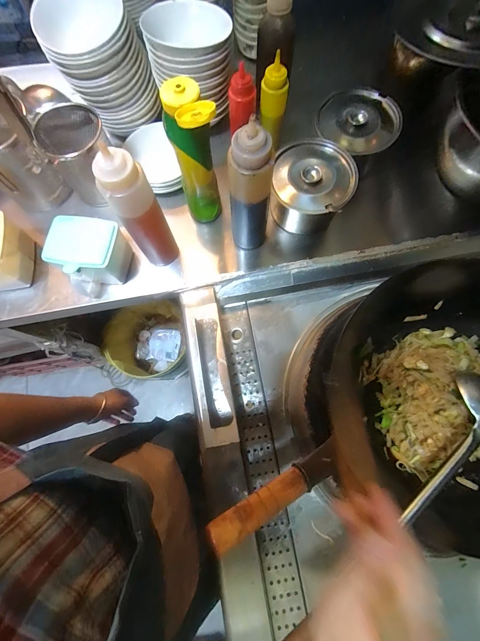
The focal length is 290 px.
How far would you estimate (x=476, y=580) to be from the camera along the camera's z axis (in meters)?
0.46

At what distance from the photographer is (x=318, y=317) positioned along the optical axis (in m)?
0.58

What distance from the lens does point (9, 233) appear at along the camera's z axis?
20.33 inches

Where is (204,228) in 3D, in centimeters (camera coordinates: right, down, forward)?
(-7.4, -19.1, 59.4)

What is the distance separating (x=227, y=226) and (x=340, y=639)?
22.55 inches

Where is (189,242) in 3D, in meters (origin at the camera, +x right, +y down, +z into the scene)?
(-0.104, -0.159, 0.588)

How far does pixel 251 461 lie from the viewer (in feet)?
1.68

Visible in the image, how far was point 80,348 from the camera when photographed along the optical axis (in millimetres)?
856

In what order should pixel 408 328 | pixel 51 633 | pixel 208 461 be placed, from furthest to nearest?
pixel 208 461
pixel 408 328
pixel 51 633

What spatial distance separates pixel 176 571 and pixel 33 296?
518mm

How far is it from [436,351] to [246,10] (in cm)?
78.0

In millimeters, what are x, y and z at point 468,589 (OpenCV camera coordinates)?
(368, 432, 462)

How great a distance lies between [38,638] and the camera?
0.17 m

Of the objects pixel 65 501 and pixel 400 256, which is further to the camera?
pixel 400 256

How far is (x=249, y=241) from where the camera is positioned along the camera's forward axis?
1.829ft

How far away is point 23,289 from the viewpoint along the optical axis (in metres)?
0.55

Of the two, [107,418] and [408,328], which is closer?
[408,328]

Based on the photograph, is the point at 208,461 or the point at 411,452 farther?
the point at 208,461

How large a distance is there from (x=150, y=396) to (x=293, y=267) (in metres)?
0.99

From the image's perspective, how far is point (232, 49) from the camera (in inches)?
20.19

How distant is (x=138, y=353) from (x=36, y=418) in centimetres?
75.1

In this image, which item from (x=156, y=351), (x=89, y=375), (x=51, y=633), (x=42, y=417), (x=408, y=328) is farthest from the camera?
(x=89, y=375)

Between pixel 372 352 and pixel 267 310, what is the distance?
8.35 inches
